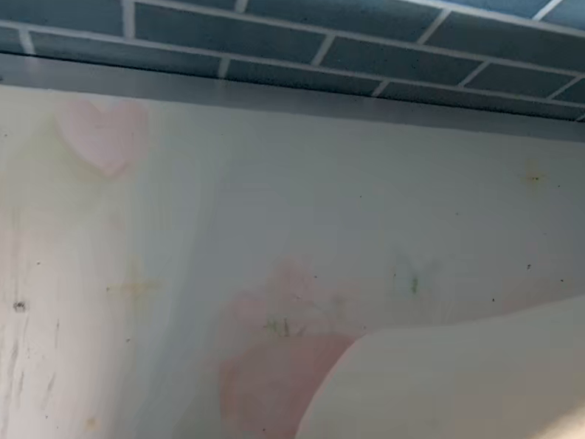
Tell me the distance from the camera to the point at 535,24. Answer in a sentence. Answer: I'd estimate 33.1 centimeters.
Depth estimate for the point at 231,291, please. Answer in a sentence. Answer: It's roughly 32.3 centimeters from the lens.
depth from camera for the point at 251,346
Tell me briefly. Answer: Estimated at 31.8 centimeters.
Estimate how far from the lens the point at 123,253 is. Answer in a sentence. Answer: I'd estimate 31.0 centimeters.
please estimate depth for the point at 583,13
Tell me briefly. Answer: 32.3 centimeters or so.
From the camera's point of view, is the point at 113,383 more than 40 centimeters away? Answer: nope
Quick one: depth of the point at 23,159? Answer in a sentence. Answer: Its depth is about 30.9 centimeters.
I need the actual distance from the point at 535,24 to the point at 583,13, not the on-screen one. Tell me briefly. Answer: Around 2.9 centimeters, point to point.
